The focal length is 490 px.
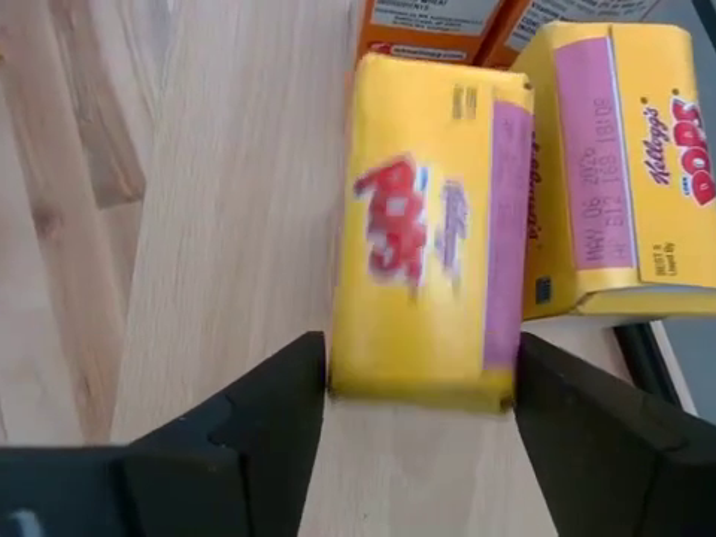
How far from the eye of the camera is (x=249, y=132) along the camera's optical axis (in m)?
0.226

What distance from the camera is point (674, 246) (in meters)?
0.100

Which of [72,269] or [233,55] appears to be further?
[72,269]

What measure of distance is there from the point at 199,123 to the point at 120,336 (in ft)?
0.622

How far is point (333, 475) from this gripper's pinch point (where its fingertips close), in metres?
0.116

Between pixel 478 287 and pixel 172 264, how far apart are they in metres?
0.156

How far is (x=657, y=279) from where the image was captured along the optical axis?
99 millimetres

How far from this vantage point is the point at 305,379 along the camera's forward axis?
8.6cm

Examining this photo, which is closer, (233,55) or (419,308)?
(419,308)

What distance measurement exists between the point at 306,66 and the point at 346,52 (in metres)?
0.022

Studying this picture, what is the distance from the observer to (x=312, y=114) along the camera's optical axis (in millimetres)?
232

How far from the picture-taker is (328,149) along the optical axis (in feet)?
0.750

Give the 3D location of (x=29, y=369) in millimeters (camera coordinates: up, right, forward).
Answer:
(-68, -223, 331)

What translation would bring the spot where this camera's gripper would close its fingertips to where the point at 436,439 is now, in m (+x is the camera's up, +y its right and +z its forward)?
(-0.055, 0.020, 0.099)

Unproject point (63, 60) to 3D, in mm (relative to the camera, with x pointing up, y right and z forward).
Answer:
(160, -226, 377)

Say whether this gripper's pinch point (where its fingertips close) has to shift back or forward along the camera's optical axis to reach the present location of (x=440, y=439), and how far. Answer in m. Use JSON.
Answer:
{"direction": "forward", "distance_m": 0.099}

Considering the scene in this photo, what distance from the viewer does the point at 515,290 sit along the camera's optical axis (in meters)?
0.096

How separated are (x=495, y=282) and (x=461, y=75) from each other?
44 millimetres

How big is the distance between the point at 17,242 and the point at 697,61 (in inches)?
75.55

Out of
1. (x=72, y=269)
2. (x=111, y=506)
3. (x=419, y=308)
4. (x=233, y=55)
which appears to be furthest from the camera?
(x=72, y=269)

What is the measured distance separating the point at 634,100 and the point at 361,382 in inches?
3.39

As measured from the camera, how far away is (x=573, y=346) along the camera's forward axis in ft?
1.237

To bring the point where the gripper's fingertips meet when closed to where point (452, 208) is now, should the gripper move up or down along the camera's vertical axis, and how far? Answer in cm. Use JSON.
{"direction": "up", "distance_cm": 3.1}

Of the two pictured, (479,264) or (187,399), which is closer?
(479,264)

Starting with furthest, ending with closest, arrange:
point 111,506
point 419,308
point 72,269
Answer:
point 72,269 → point 419,308 → point 111,506

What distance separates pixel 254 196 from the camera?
22.0 cm

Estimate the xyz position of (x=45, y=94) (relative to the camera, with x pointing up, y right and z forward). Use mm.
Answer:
(131, -235, 370)
